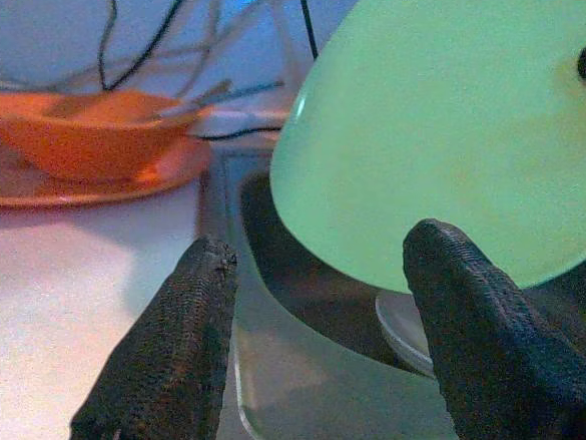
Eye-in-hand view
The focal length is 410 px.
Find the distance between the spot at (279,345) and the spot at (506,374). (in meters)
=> 0.126 meters.
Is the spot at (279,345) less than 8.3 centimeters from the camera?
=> No.
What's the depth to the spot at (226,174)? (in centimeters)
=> 40.3 centimeters.
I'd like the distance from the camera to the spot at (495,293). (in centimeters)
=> 7.0 centimeters.
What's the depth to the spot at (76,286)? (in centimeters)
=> 21.3 centimeters.
